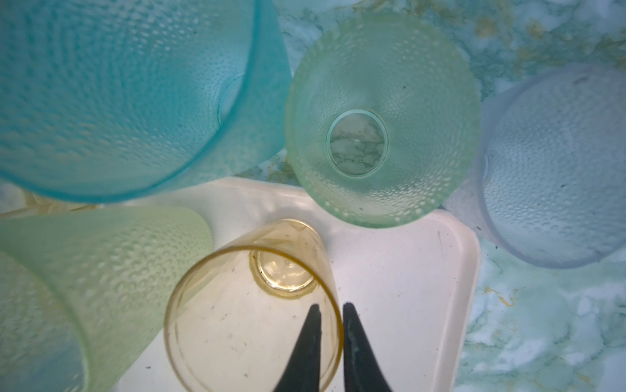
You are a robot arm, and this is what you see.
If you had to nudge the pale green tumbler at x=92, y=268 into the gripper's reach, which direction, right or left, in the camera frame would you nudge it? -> right
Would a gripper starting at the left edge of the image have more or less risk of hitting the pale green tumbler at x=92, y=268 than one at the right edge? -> more
